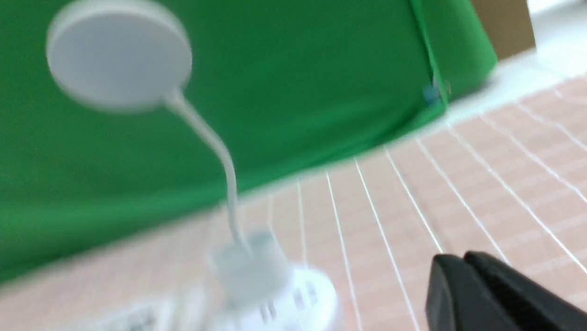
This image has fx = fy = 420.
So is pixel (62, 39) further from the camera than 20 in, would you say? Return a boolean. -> false
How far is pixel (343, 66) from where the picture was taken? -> 62.7 cm
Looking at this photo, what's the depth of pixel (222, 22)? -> 58.2 cm
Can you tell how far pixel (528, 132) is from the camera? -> 53.7 cm
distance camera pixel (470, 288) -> 9.1 cm
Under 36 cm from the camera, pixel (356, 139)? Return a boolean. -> false
